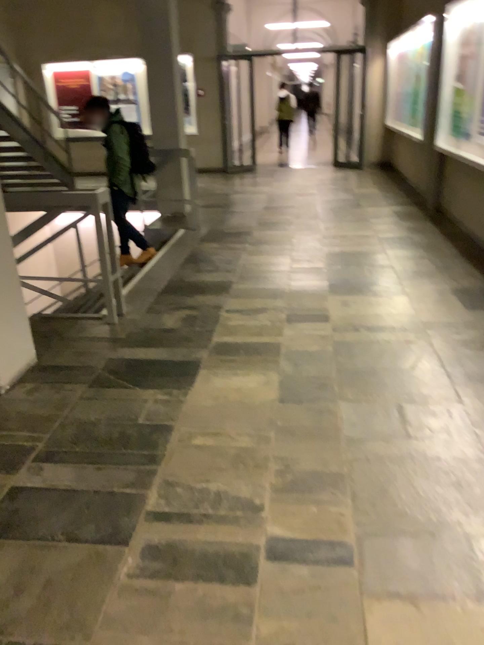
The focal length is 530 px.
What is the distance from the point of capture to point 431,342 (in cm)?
323

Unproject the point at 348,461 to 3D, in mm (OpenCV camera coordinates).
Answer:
(441, 601, 2195)

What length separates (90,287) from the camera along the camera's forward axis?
161 inches

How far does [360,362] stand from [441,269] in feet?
6.09

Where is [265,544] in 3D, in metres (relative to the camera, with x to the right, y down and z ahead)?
(0.08, 0.77, 1.80)

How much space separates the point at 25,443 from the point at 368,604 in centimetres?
160

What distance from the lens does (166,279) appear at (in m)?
4.57

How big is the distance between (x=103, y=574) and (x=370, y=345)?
2048 millimetres

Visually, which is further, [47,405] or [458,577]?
[47,405]

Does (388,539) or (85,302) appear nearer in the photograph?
(388,539)

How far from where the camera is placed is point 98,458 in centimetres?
228

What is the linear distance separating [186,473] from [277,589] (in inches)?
25.4

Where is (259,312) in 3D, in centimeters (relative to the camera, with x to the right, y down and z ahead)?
(13, -2, 378)

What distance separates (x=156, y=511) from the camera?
1.96 m

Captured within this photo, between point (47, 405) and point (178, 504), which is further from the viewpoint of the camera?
point (47, 405)

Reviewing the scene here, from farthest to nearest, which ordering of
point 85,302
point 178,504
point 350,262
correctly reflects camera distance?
1. point 350,262
2. point 85,302
3. point 178,504

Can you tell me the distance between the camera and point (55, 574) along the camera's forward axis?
1.73 m

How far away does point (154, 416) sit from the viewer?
8.46 feet

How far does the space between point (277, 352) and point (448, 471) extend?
1288mm

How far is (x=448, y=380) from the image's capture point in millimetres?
2834

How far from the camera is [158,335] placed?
11.4 ft

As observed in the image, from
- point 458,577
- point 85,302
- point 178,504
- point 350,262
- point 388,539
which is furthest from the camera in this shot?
point 350,262

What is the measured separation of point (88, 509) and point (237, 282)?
2.68 m
